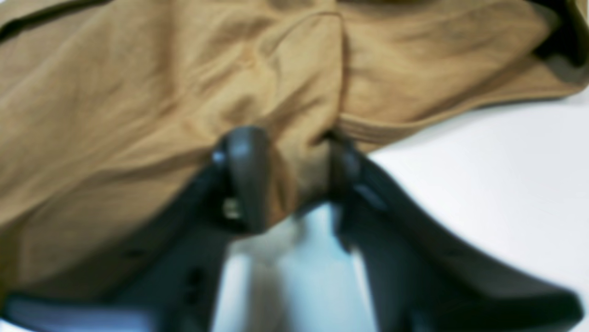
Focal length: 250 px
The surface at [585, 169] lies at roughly 0.107 m from the camera.
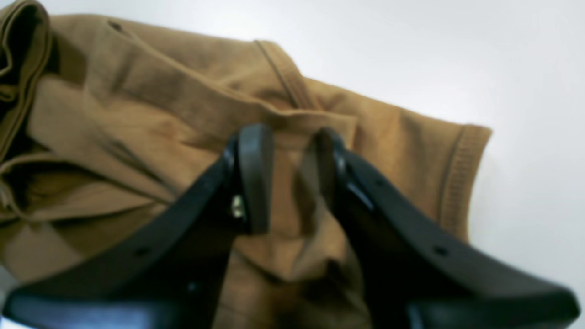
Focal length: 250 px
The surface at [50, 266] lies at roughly 0.126 m from the camera.
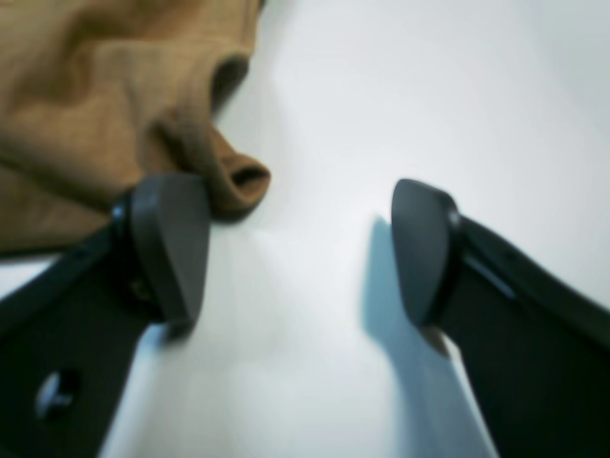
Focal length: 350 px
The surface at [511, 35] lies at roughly 0.174 m from the camera.
